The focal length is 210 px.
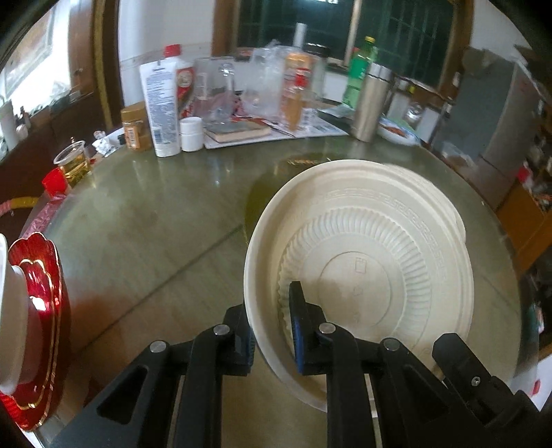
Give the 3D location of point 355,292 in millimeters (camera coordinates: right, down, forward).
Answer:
(54, 39, 130)

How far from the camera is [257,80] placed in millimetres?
340

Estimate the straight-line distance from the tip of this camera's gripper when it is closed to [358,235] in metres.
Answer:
0.068

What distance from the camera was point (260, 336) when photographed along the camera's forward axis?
0.076m

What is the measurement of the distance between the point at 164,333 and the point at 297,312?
0.460 feet

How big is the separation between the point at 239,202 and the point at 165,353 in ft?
0.737

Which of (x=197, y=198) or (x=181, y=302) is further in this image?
(x=197, y=198)

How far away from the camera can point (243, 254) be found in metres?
0.222

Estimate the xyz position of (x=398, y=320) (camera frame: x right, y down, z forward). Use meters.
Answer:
(0.085, 0.060, 0.118)

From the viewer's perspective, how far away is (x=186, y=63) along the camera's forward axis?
25.0 cm

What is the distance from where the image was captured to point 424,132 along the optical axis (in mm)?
996

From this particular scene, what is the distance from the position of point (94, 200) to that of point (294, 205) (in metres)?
0.329

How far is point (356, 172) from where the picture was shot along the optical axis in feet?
0.401

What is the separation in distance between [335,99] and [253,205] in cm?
145.7

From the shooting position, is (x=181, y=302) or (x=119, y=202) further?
(x=119, y=202)

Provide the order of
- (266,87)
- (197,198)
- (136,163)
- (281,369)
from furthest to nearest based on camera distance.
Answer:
1. (266,87)
2. (136,163)
3. (197,198)
4. (281,369)

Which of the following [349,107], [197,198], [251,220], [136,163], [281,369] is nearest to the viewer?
[281,369]

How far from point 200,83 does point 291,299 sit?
39.1cm

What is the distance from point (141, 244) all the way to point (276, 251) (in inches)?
7.29

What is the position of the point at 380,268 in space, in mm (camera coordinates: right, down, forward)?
(76, 25, 136)

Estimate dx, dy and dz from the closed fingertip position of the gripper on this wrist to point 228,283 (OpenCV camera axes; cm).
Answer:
(-4.3, 1.4, 6.8)

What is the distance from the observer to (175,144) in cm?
28.7

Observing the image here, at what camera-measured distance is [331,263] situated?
0.133m

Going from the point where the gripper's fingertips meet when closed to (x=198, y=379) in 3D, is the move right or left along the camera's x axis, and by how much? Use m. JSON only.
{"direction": "left", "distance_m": 0.023}

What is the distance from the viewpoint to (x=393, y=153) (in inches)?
17.20

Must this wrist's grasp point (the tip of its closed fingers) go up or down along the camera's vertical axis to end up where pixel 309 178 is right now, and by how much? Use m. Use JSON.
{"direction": "up", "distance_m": 0.065}
